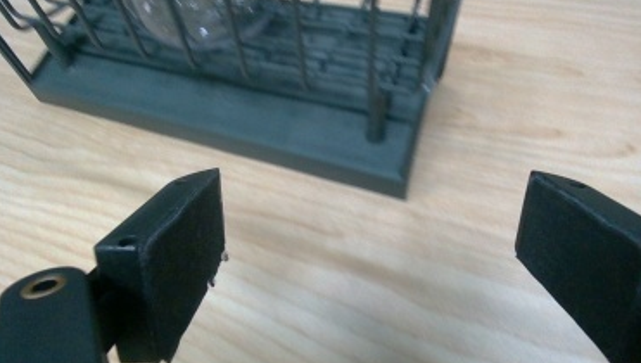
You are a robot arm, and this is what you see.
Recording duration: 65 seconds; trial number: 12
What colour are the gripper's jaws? The gripper's jaws are black.
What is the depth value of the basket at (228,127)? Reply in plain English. It's about 18.9 cm away.
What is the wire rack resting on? A light wood-grain surface.
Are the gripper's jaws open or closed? The jaws are open, with a wide gap between them.
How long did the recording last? The recording lasted 65 seconds.
